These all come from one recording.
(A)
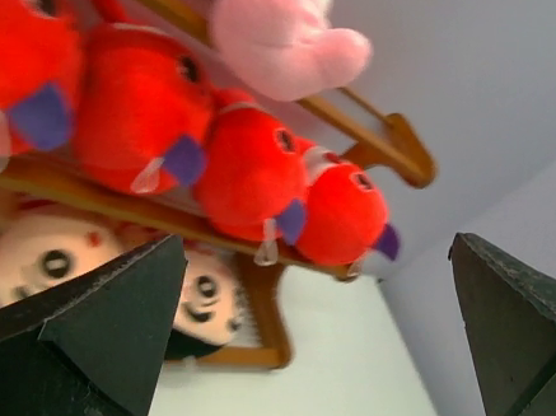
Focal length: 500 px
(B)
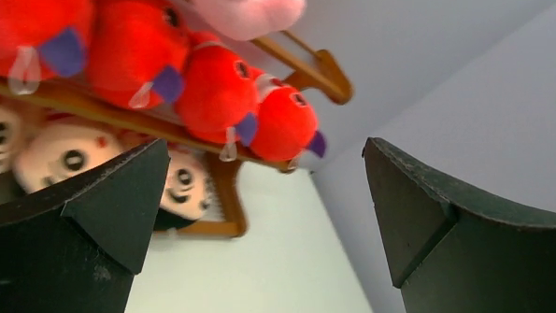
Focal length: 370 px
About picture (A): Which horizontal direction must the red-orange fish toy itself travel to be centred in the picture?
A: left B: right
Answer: B
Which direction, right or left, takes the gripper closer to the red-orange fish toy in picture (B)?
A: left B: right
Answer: A
